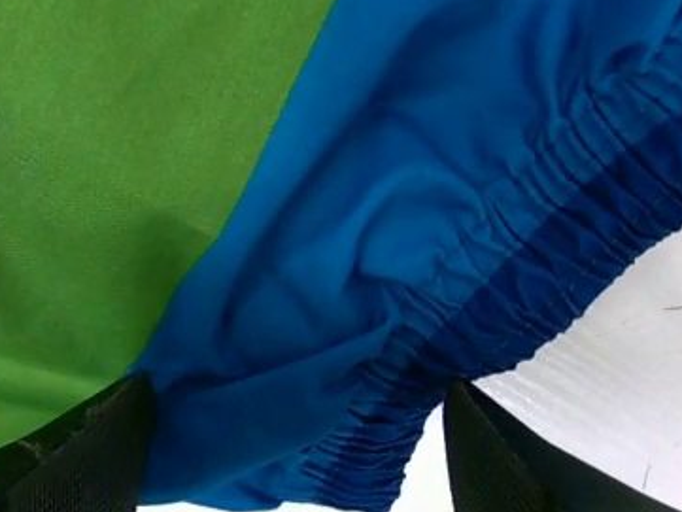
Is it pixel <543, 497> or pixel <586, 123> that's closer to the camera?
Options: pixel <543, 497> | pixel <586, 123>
pixel <543, 497>
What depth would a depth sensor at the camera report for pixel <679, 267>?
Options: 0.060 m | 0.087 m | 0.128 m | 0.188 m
0.188 m
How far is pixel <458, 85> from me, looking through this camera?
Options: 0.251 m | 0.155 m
0.155 m
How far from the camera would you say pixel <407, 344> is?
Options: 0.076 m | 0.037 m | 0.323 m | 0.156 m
0.156 m
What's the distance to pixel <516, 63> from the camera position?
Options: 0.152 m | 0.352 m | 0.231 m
0.152 m
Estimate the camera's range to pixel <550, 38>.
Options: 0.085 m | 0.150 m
0.150 m
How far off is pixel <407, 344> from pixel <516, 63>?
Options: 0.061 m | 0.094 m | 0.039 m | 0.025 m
0.061 m
